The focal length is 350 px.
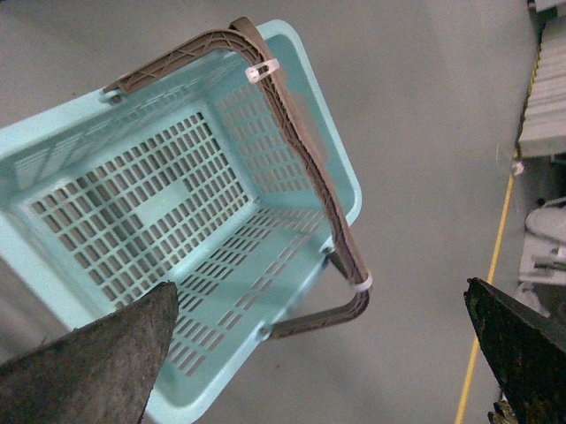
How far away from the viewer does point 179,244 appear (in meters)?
0.536

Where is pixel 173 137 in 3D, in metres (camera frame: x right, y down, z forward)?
(-0.164, -0.119, 0.529)

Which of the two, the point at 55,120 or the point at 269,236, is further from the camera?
the point at 269,236

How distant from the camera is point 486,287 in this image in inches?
3.46

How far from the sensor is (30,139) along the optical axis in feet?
0.809

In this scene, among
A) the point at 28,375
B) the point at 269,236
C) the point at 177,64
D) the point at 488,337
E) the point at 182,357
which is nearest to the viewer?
the point at 28,375

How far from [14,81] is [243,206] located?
0.347 metres

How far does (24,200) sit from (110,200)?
0.313ft

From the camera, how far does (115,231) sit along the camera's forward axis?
477 mm

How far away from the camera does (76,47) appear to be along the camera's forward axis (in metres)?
0.418

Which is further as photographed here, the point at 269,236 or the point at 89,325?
the point at 269,236

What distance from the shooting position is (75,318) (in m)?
0.268

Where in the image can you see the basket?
[53,266]

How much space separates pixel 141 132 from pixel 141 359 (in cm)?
47.7

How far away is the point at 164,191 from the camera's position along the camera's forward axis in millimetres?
524

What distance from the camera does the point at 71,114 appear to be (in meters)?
0.262

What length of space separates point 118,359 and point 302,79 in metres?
0.456

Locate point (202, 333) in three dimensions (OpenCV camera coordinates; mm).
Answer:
(-95, 138, 413)
